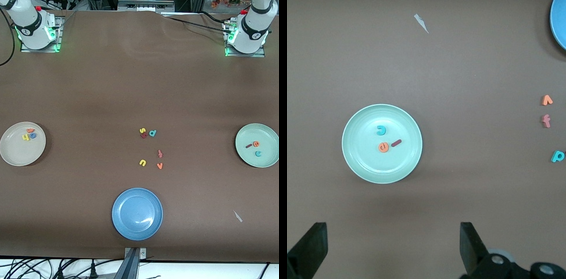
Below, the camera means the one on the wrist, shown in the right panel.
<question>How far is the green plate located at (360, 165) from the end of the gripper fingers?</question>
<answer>42.0cm</answer>
